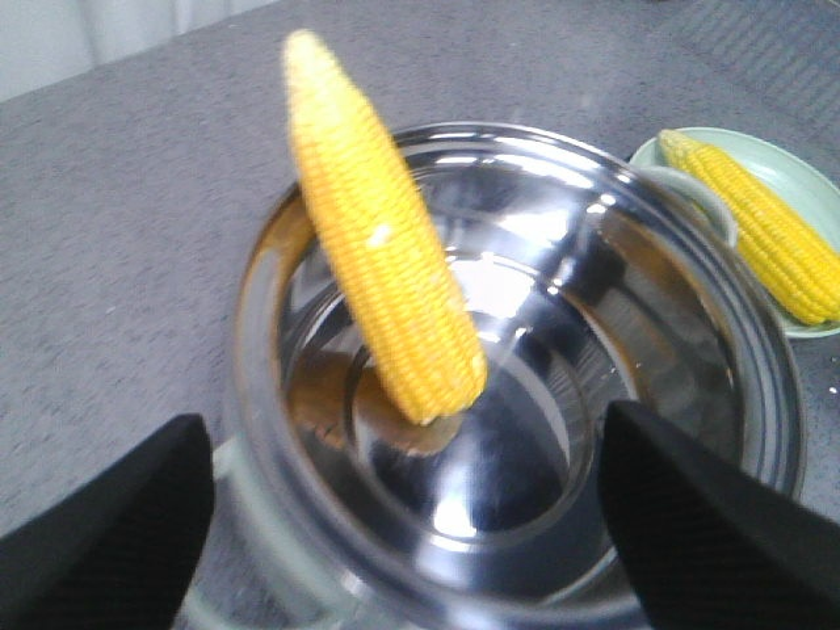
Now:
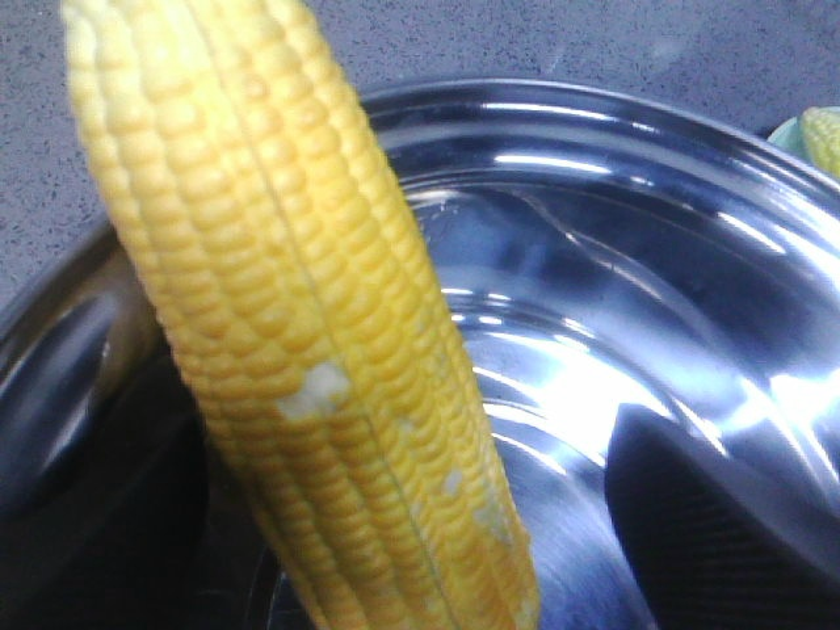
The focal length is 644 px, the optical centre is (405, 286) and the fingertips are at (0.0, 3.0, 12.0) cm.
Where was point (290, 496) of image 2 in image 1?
[370, 284]
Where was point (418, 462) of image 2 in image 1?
[420, 268]
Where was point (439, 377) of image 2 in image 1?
[425, 236]
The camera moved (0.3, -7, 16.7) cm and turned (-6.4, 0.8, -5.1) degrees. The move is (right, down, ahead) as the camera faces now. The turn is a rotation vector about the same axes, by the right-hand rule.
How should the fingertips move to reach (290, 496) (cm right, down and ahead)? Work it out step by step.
Same point in image 1: (370, 284)
Lens distortion: small
With the camera's turn undone = (370, 284) rotated by (6.4, -0.8, 5.1) degrees = (364, 208)
Disparity in y = 208 - 496 = -288 px
Pixels from centre = 208 - 286 = -78 px
Depth = (focal length × move down - pixels from centre × move ahead) / disparity = (644 × (-7) - (-78) × 16.7) / (-288) = (-4508 - (-1302.6)) / (-288) = -3205.4 / (-288) = 11.1 cm
Right of the camera = (x - centre x) × depth / focal length = (290 - 405) × 11.1 / 644 = -2.0 cm
Down from the camera = (y - centre y) × depth / focal length = (496 - 286) × 11.1 / 644 = 3.6 cm
Offset = (right, down, depth) - fingertips = (-2.0, 3.6, 11.1) - (0.0, 3.0, 12.0) = (-2.0, 0.6, -0.9) cm
Between the fingers? maybe
